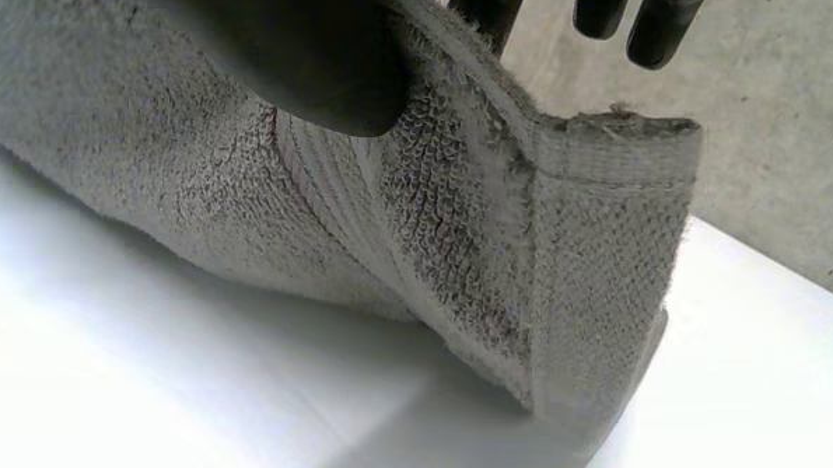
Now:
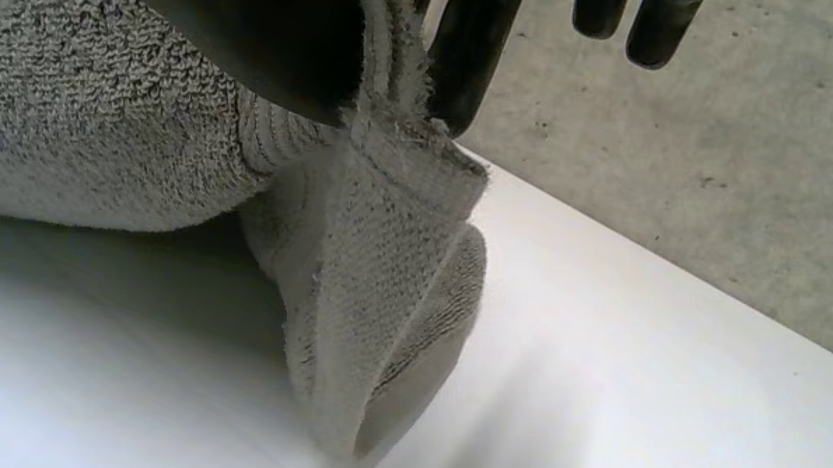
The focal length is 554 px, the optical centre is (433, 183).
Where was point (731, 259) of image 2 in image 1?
out of view
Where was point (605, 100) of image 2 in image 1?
[770, 112]
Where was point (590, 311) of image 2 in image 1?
[766, 362]
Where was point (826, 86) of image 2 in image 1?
out of view
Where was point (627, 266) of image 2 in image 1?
[799, 306]
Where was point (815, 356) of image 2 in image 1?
out of view
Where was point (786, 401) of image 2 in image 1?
out of view
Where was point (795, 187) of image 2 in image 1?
out of view
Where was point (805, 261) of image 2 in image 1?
out of view
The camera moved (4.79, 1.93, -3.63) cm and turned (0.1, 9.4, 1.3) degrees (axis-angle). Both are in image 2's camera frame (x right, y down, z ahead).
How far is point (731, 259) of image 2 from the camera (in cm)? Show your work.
Same point in image 1: out of view, so can't triangulate
Depth ≈ 63.6 cm
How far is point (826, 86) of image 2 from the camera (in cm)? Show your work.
Same point in image 1: out of view, so can't triangulate
Depth ≈ 56.6 cm
